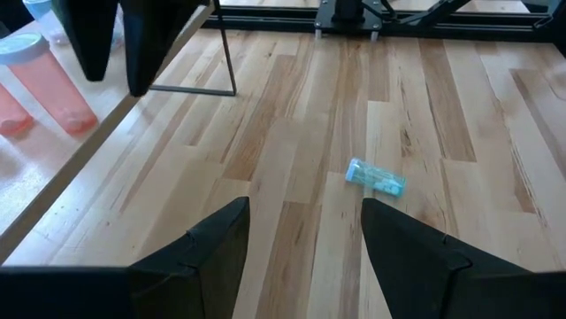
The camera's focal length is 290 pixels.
**Question:** What is the vertical displacement of the pink-red bottle at x=26, y=56 from the gripper axis in the gripper's frame? In millimetres, please.
**Answer:** Shift 57 mm up to line up.

**Question:** Based on this wrist cam shot, is the pink-red bottle at x=26, y=56 left of where the TCP is now?
**Answer:** Yep

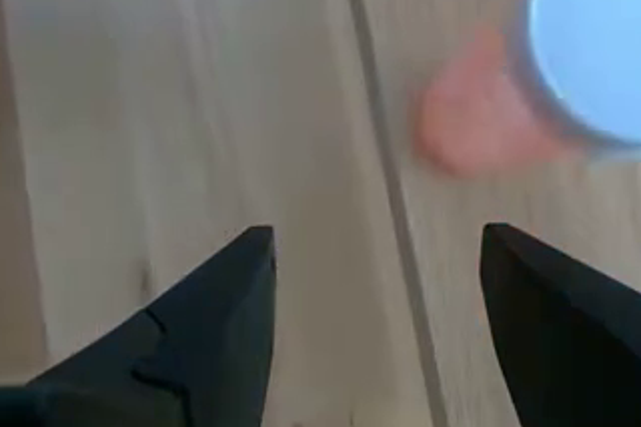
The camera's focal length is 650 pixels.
**Question:** What is the vertical displacement of the white cap at x=627, y=37 from the gripper axis in the gripper's frame? In millimetres, please.
**Answer:** Shift 41 mm up to line up.

**Question:** Based on this wrist cam shot, is the white cap at x=627, y=37 left of where the TCP is now?
**Answer:** Nope

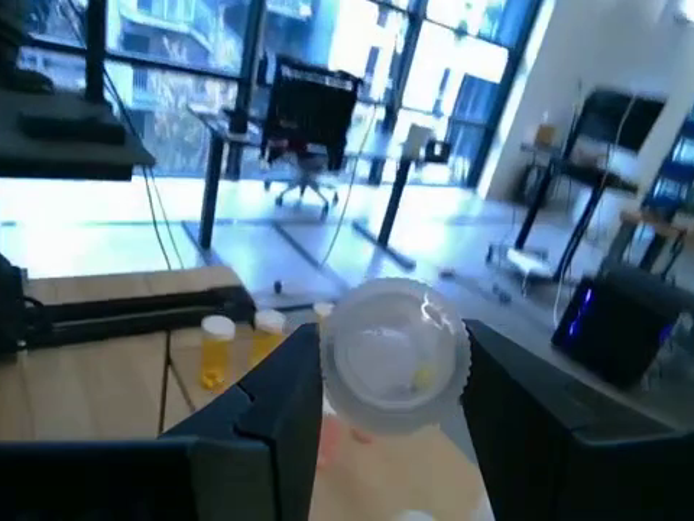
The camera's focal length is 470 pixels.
**Question:** Based on this wrist cam shot, is the white cap at x=219, y=327 left of where the TCP is now?
**Answer:** Yep

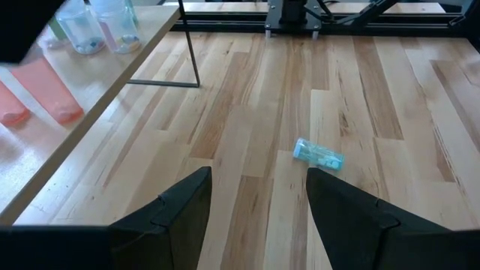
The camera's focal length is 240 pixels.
**Question:** Based on this wrist cam shot, is the pink-red bottle at x=35, y=74 left of where the TCP is now?
**Answer:** Yep

